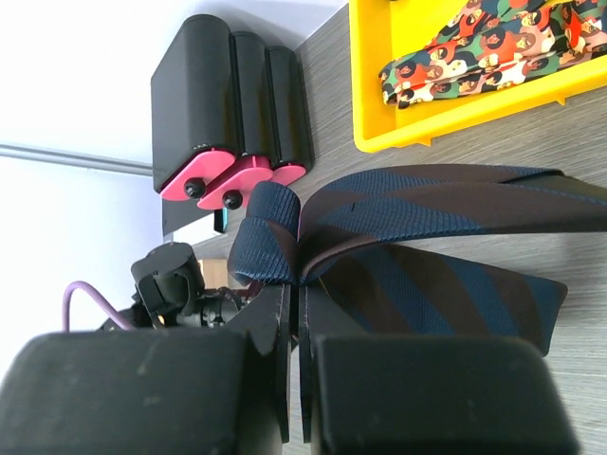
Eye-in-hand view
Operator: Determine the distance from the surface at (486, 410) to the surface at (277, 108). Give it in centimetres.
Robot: 54.3
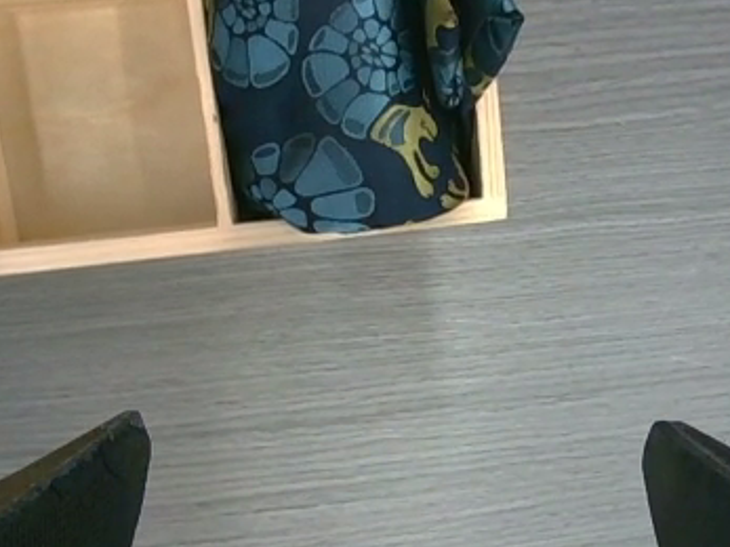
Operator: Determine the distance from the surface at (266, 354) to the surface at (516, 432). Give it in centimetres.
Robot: 9.5
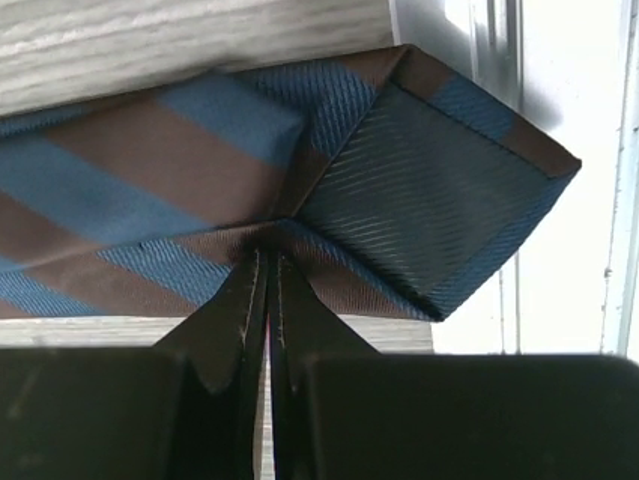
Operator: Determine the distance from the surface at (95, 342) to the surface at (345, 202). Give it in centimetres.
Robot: 11.0
